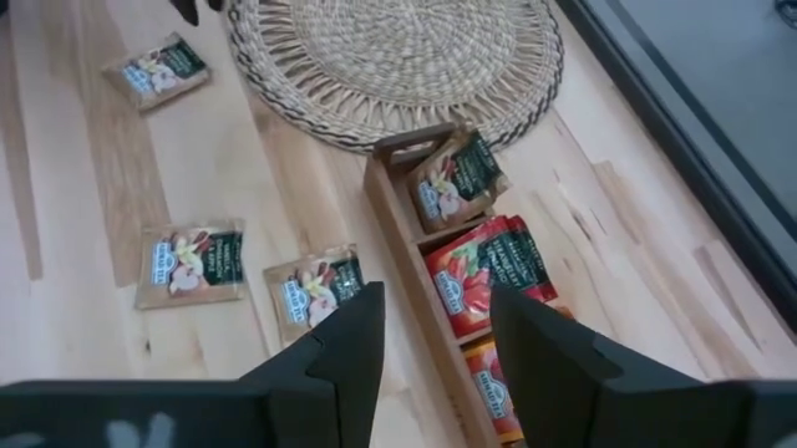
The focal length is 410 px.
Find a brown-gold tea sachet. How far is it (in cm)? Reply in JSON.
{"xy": [457, 182], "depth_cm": 31.8}
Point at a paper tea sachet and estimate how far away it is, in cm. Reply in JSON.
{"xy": [192, 268], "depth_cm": 30.7}
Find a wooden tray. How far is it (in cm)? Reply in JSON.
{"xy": [389, 167], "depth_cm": 33.9}
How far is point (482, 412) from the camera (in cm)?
26.1
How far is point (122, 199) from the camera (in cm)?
32.3
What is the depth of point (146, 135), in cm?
34.8
